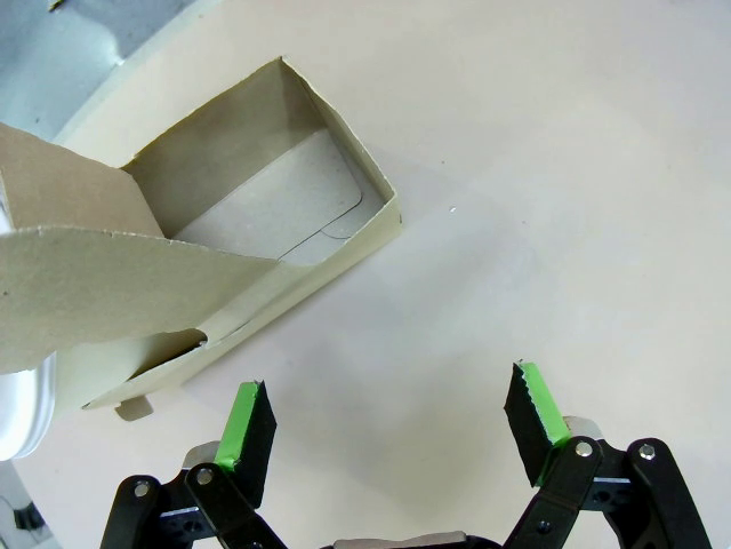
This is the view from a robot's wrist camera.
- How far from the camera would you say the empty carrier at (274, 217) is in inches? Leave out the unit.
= 10.1
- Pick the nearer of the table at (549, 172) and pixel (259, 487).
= pixel (259, 487)
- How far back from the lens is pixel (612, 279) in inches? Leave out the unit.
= 8.8
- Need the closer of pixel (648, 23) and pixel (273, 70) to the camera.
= pixel (273, 70)
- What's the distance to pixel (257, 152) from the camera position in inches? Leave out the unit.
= 9.4
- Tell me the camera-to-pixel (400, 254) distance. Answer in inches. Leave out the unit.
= 9.6
